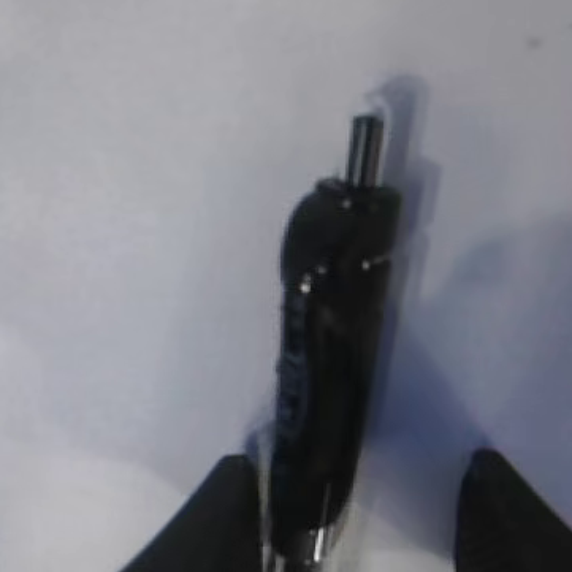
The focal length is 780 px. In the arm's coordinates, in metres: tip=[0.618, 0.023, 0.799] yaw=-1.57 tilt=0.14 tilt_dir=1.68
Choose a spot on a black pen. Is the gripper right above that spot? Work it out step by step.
Black pen: at (343, 228)
Where the gripper would land: (353, 477)
Error right in the picture ≈ -0.001 m
Error up in the picture ≈ 0.042 m
Picture right, in the arm's axes = (cos(yaw), sin(yaw)) = (cos(-1.57), sin(-1.57)) = (0.001, -1.000)
Picture up, in the arm's axes = (-sin(yaw), cos(yaw)) = (1.000, 0.001)
Move = error right · picture right + error up · picture up = -0.001 · (0.001, -1.000) + 0.042 · (1.000, 0.001) = (0.042, 0.001) m
Target = tip + move = (0.618, 0.023) + (0.042, 0.001) = (0.660, 0.024) m
Distance to move = √(0.042² + 0.001²) = 0.042 m
Lined up (within 0.02 m)? 0.042 ≥ 0.02, so no
